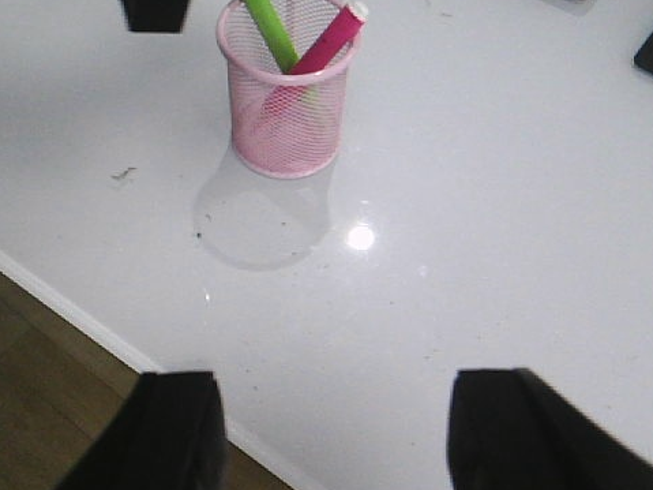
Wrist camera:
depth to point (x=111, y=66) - 528 millimeters.
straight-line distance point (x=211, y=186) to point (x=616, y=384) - 292 millimeters.
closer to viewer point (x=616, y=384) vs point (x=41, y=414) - Point (x=616, y=384).
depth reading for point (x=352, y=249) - 451 millimeters.
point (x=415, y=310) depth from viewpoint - 430 millimeters.
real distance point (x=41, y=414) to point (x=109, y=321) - 869 millimeters.
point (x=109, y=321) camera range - 412 millimeters.
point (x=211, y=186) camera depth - 472 millimeters.
